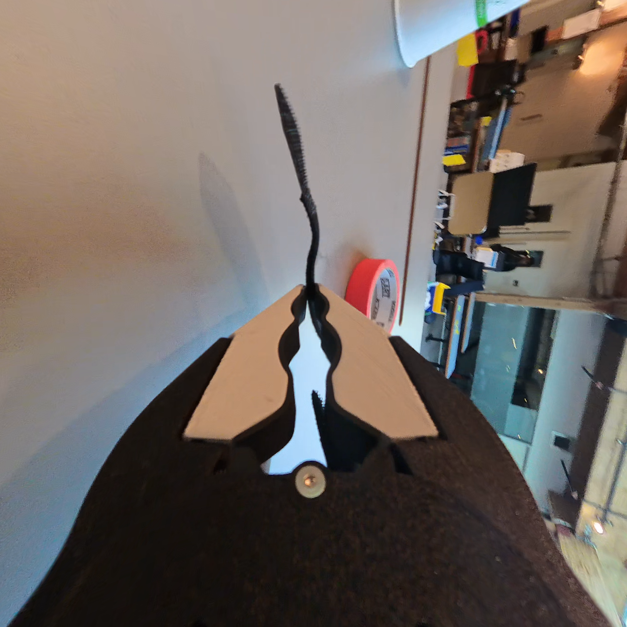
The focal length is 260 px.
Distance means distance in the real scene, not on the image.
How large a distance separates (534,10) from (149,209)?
7.984 metres

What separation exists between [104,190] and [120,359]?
0.220 ft

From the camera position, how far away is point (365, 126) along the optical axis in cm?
25.6

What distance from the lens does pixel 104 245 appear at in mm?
101

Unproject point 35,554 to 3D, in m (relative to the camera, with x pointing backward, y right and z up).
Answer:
(-0.097, -0.102, -0.089)

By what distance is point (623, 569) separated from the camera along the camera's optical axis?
4.767m

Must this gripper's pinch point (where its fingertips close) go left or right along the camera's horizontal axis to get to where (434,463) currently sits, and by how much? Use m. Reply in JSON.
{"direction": "right", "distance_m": 0.028}

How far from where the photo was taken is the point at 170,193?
119 mm

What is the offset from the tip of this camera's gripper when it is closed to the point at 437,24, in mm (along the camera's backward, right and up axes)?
(-115, 127, 279)

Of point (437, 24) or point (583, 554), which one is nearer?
point (437, 24)

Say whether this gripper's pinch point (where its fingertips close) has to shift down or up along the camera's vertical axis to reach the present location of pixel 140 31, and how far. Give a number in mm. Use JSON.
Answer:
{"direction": "up", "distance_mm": 94}

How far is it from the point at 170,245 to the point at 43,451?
91 mm

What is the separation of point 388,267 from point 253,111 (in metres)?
0.196

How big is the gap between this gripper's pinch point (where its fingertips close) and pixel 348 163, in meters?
0.154

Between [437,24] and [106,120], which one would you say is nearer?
[106,120]

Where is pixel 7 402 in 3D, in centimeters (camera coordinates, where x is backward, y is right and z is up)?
(-8.6, -10.0, -2.9)

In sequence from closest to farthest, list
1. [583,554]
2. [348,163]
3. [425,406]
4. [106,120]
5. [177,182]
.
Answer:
[425,406] → [106,120] → [177,182] → [348,163] → [583,554]

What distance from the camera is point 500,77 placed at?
7.206 feet

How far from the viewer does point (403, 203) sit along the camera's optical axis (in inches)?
14.78

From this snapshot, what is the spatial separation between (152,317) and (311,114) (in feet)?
0.576

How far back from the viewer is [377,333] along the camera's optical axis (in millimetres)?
97

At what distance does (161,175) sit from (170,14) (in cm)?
6.5

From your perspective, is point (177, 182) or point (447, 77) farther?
point (447, 77)

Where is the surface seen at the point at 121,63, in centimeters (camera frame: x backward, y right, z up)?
(-9.8, -7.2, 9.4)

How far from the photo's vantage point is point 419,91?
1.199ft

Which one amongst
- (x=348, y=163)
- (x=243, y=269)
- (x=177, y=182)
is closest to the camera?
(x=177, y=182)

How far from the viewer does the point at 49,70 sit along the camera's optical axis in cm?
8.4
